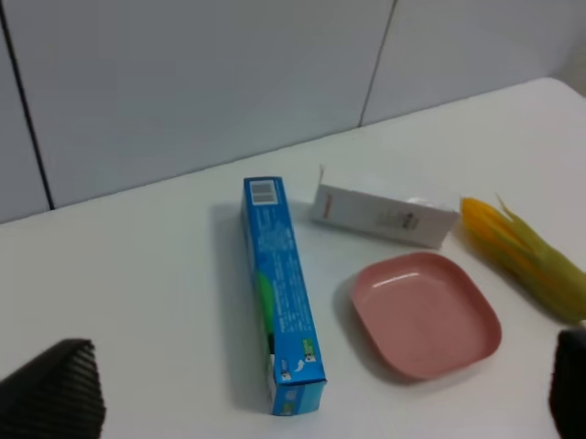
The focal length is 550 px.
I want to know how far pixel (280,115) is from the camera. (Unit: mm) 714
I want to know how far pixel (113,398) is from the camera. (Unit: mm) 485
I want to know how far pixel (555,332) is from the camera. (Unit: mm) 615
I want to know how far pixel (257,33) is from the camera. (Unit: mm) 600
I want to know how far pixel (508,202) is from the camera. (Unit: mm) 760
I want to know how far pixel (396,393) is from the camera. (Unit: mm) 531
